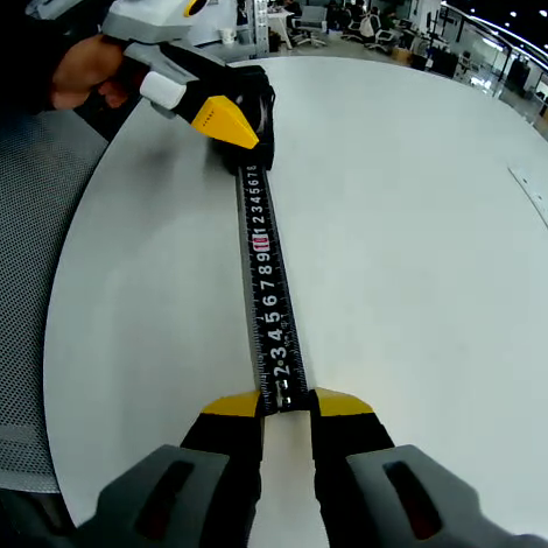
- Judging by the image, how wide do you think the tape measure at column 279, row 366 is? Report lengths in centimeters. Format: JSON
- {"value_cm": 2.2}
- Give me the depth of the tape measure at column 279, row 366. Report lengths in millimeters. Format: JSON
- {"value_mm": 119}
